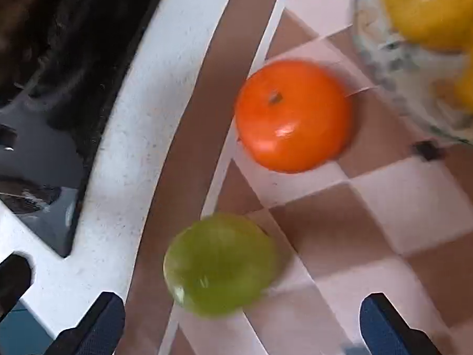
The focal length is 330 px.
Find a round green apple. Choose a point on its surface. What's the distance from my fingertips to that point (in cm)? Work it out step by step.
Where the fingertips would meet: pixel (243, 296), depth ~ 12.9 cm
Round green apple: pixel (221, 262), depth ~ 15.5 cm
Forward = object depth - fingertip depth = 15.5 - 12.9 = 2.6 cm
Right of the fingertips ~ -1.1 cm
Down from the fingertips ~ -1.0 cm
Straight-line distance = sqrt(forward**2 + right**2 + down**2) = sqrt(2.6**2 + (-1.1)**2 + (-1.0)**2) = 3.0 cm
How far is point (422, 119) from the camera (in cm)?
13.3
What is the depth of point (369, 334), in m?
0.10
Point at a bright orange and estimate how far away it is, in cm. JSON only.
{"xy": [291, 110], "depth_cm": 14.5}
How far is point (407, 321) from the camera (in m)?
0.15
